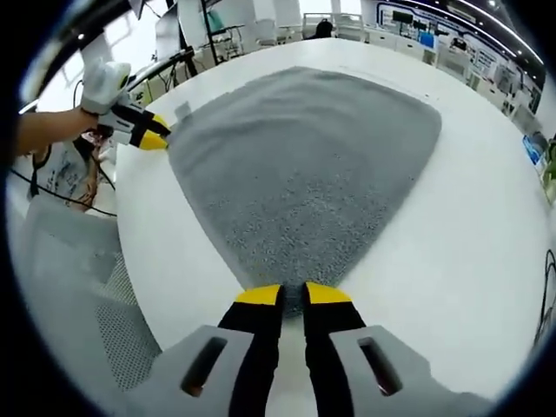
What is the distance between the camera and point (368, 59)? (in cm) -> 42.6 cm.
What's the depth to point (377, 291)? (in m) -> 0.117 m.
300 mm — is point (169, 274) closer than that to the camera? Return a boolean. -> True
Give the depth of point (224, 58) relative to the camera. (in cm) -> 166.5 cm.
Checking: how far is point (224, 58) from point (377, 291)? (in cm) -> 256.8 cm.
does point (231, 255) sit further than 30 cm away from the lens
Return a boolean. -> False
